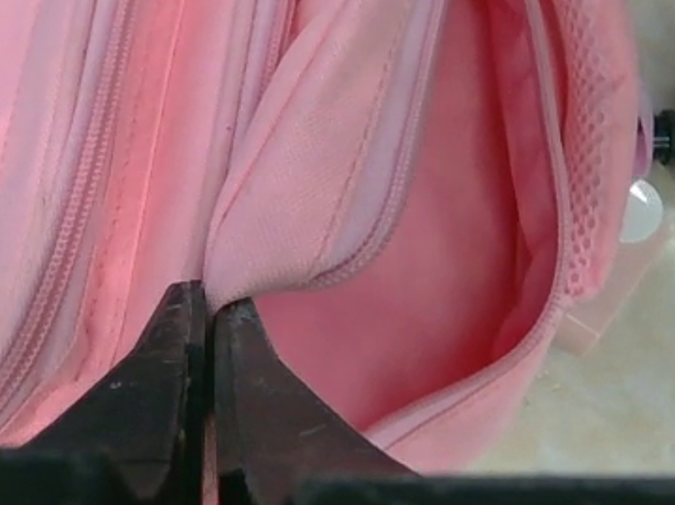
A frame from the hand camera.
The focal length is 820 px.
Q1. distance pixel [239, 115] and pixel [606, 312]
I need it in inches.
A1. Approximately 8.2 in.

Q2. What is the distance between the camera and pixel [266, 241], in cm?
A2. Approximately 14.1 cm.

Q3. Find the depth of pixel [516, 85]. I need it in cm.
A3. Approximately 20.9 cm.

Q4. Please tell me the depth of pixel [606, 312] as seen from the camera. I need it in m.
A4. Approximately 0.325 m.

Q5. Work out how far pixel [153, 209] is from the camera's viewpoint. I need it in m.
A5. Approximately 0.167 m.

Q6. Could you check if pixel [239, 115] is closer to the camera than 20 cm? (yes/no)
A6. Yes.

